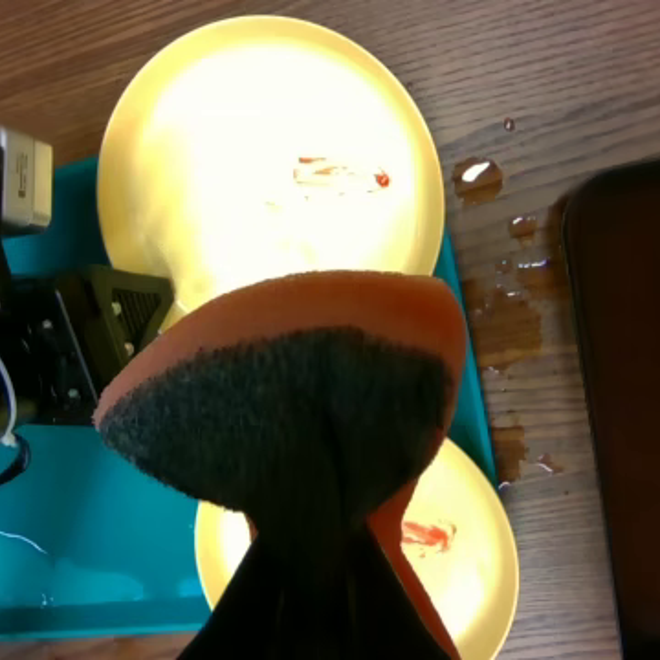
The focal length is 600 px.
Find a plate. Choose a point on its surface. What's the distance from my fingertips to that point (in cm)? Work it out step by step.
Where the fingertips would meet: at (312, 545), depth ≈ 9.5 cm
Plate: at (272, 167), depth ≈ 32.1 cm
Ahead = object depth − fingertip depth = 32.1 − 9.5 = 22.6 cm
Right of the fingertips ≈ -2.2 cm
Down from the fingertips ≈ -12.1 cm
Straight-line distance = √(ahead² + right² + down²) = √(22.6² + (-2.2)² + (-12.1)²) = 25.7 cm
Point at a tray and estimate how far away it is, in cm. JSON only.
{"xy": [59, 560], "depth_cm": 42.2}
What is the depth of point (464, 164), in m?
0.311
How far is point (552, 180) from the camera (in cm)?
30.3
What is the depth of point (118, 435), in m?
0.090
